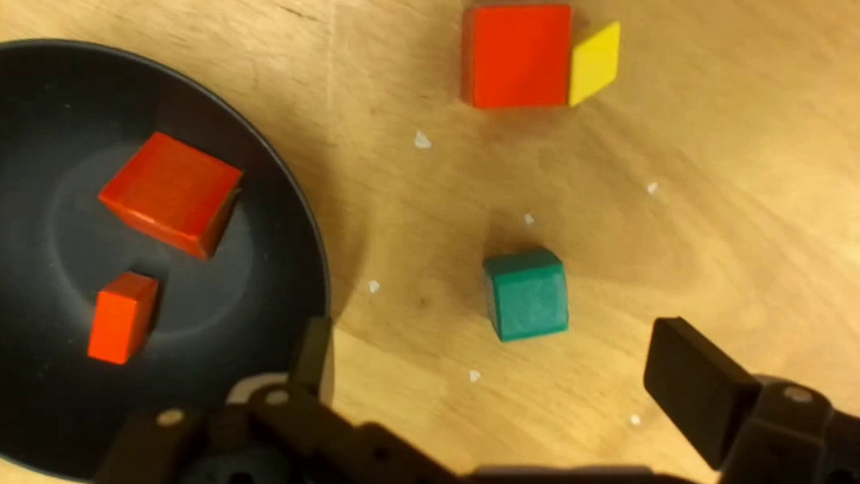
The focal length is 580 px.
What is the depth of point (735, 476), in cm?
8.6
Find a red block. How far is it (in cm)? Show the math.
Location: (514, 34)
Opposite edges: (464, 56), (570, 56)
Size in pixels = 570 - 464 = 106 px
True size ≈ 4.1 cm
Depth = focal length · true size / size in pixels = 580 · 4.1 / 106 = 22.4 cm
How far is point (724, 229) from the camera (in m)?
0.283
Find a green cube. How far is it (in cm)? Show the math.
Location: (525, 277)
Opposite edges: (520, 253), (533, 337)
Size in pixels = √((533 - 520)² + (337 - 253)²) = 85 px
True size ≈ 3.9 cm
Depth = focal length · true size / size in pixels = 580 · 3.9 / 85 = 26.6 cm
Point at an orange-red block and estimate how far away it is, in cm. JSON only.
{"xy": [171, 192], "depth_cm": 23.4}
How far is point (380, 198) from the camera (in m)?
0.272
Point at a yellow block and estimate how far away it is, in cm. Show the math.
Location: (596, 53)
Opposite edges: (571, 61), (617, 65)
Size in pixels = √((617 - 571)² + (65 - 61)²) = 46 px
True size ≈ 1.8 cm
Depth = focal length · true size / size in pixels = 580 · 1.8 / 46 = 22.7 cm
